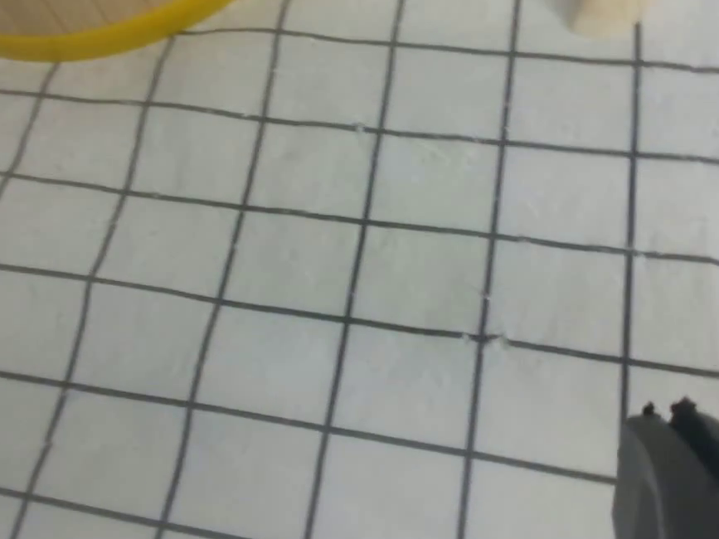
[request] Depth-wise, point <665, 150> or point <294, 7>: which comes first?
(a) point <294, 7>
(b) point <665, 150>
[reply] (b) point <665, 150>
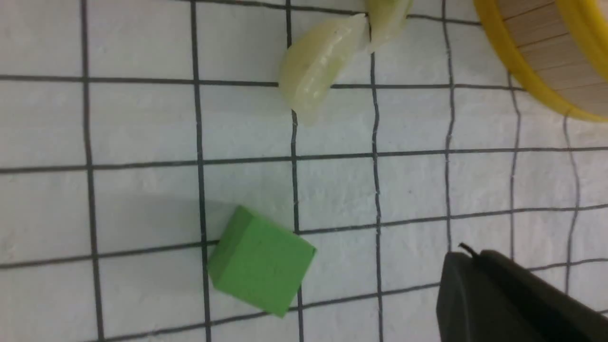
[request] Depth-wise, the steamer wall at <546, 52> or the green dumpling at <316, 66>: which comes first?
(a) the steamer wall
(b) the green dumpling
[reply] (b) the green dumpling
